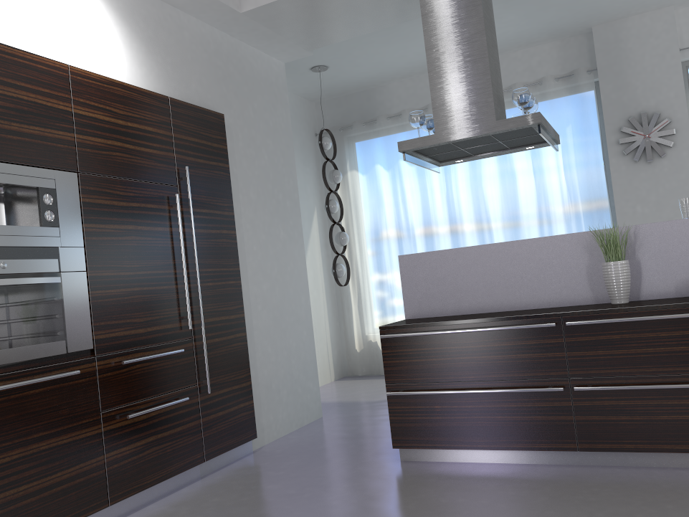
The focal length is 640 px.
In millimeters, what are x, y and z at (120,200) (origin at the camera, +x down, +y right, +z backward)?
(-339, -1304, -3704)

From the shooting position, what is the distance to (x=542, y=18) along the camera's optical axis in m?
6.17

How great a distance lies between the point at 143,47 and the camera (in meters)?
4.12

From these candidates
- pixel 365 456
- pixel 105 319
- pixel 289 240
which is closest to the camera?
pixel 105 319

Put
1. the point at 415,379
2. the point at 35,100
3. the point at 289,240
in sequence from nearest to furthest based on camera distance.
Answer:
the point at 35,100, the point at 415,379, the point at 289,240

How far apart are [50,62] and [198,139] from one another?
1.21 m

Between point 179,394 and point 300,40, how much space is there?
305 centimetres

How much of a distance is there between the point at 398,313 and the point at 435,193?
148 centimetres

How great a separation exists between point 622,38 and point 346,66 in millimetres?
2826

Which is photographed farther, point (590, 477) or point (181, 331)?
point (181, 331)

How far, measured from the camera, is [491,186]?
7.08 metres

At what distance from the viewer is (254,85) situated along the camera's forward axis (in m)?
5.28

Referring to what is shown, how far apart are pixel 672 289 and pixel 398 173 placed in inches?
168

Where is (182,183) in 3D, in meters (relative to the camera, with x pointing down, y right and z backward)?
(-0.49, -1.07, -4.22)

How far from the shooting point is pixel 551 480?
3.34 meters

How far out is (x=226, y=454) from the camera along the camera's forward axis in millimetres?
4374

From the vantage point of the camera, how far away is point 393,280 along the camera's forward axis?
7.63 metres

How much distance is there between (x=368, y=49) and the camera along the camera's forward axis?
255 inches

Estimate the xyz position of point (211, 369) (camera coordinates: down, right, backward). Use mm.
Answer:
(744, -892, -4250)

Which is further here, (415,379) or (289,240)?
(289,240)

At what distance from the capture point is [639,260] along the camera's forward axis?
3764 mm

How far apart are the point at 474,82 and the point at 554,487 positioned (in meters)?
2.56

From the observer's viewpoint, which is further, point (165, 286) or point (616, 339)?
point (165, 286)
